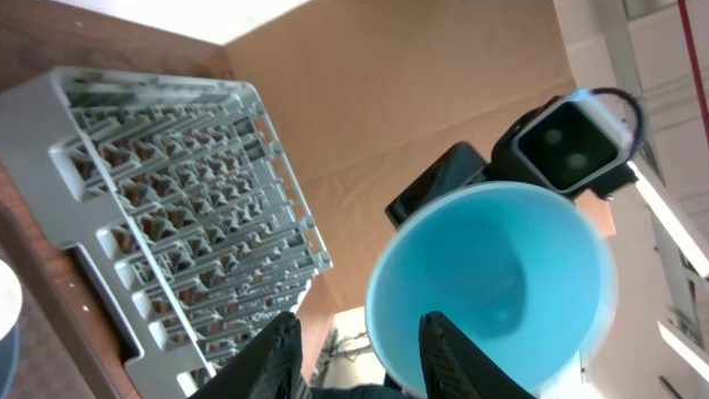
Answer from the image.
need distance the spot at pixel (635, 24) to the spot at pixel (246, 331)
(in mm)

3678 millimetres

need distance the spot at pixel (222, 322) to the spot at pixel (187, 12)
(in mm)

581 millimetres

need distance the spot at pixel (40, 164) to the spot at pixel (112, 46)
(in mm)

298 millimetres

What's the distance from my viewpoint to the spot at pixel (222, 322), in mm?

599 millimetres

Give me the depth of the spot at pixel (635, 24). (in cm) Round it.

287 centimetres

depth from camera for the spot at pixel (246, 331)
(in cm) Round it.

61 centimetres

